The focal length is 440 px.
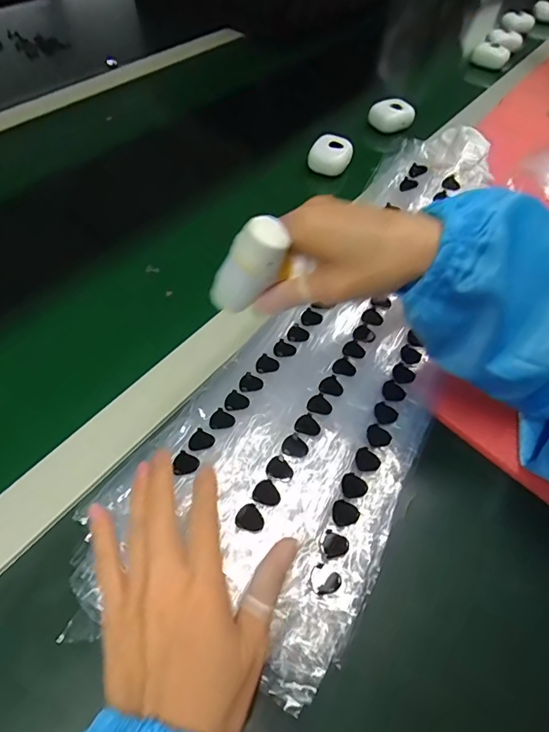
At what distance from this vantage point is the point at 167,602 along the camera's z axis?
0.20 metres

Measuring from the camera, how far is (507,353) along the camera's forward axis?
26.4cm

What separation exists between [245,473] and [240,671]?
11.3cm

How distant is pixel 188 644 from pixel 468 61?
0.87 meters

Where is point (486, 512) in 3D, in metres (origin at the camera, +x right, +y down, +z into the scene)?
(0.149, 0.103, 0.311)

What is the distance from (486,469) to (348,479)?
108 millimetres

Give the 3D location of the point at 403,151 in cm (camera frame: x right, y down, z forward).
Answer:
(13.0, -21.8, 44.9)

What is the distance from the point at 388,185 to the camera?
1.457 feet

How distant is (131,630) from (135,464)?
0.11m

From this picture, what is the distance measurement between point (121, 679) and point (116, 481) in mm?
116

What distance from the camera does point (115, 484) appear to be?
284 mm

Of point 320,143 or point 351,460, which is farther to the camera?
point 320,143

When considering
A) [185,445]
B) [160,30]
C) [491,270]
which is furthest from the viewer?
[160,30]

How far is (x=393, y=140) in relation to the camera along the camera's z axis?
58.4 centimetres

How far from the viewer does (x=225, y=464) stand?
0.29 meters

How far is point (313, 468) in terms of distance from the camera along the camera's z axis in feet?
0.97

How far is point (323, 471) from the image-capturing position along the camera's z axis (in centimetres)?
29.5

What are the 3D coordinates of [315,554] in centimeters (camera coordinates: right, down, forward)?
(2.4, 11.3, 26.6)

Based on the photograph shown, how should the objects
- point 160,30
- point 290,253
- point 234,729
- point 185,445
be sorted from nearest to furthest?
point 234,729 < point 290,253 < point 185,445 < point 160,30

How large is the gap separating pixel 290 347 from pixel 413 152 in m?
0.25

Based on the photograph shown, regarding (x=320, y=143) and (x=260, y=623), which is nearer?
(x=260, y=623)

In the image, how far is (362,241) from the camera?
235 mm

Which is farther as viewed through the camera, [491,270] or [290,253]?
[290,253]
